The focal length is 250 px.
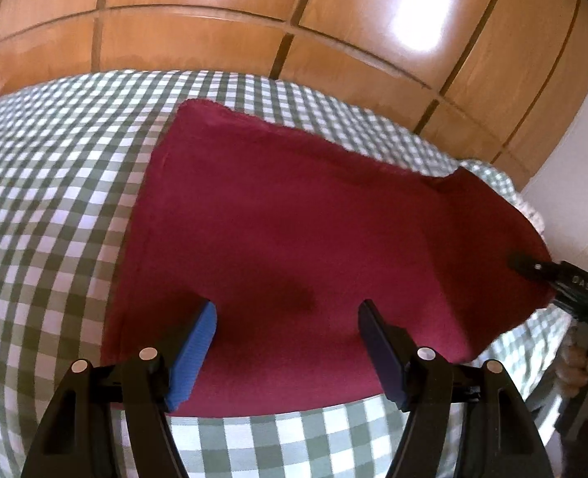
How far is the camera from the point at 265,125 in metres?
0.231

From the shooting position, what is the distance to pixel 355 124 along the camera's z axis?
1.380 ft

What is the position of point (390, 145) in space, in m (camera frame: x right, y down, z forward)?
(0.178, -0.171, 0.422)

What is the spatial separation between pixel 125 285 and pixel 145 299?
15 mm

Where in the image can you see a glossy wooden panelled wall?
[205,14]

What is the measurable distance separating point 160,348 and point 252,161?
6.40 inches

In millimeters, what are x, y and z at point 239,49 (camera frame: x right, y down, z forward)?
(-100, -360, 374)

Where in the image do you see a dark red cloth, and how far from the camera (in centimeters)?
(288, 220), 17.6 centimeters

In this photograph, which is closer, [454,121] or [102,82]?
[102,82]

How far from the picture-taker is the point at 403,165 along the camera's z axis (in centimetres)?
39.1

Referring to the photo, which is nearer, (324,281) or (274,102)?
(324,281)

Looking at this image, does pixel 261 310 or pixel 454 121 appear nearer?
pixel 261 310

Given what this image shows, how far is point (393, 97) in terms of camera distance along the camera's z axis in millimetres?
493

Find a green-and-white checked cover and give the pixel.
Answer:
(41, 212)

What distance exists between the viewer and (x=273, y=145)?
0.722ft

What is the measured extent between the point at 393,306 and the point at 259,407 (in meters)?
0.111

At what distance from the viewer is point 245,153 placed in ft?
0.667

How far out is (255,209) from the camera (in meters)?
0.172

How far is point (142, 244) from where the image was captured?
0.130m

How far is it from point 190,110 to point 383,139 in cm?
35.0
